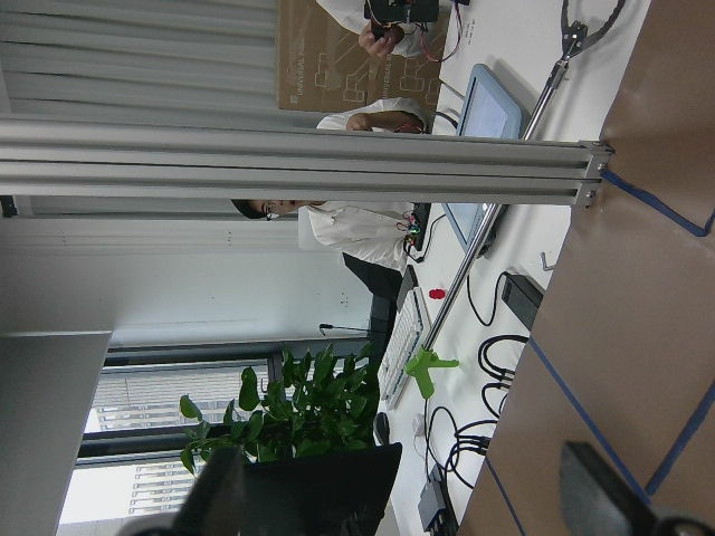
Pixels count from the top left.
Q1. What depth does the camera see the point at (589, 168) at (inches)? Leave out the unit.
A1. 20.6

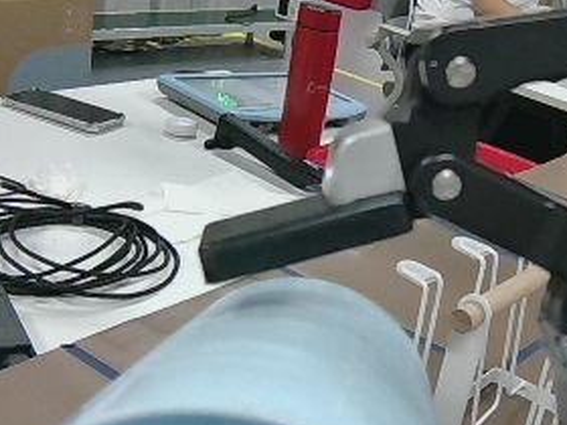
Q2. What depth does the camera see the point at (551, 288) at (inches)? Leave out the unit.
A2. 6.9

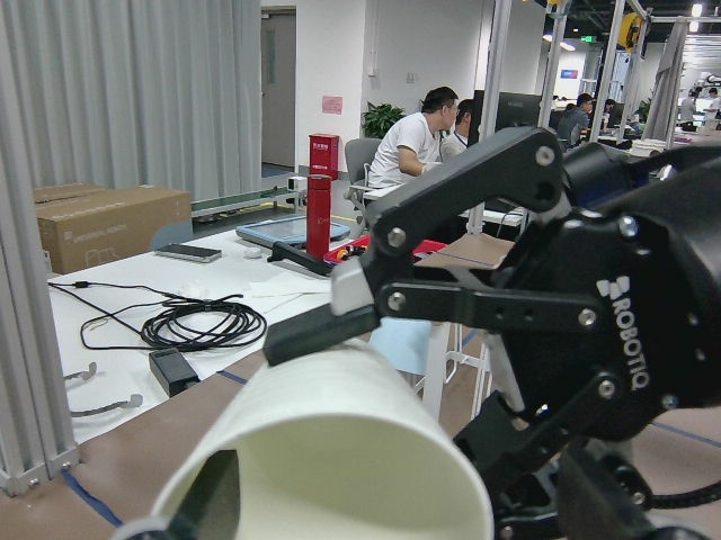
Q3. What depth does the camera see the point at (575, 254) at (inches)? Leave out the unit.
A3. 6.4

